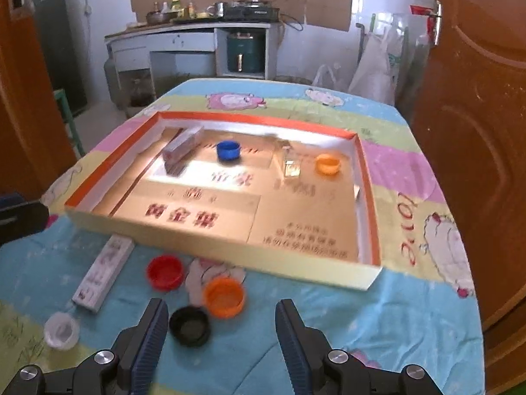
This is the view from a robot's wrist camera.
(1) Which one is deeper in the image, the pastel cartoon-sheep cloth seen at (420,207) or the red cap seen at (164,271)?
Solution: The pastel cartoon-sheep cloth.
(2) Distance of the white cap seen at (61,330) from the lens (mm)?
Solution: About 182 mm.
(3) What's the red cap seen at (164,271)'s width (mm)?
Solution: About 32 mm.
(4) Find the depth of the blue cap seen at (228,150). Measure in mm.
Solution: About 334 mm.
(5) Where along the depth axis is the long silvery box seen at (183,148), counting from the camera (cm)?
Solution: About 33.1 cm.
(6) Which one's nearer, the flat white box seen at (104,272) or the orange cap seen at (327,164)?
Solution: The flat white box.
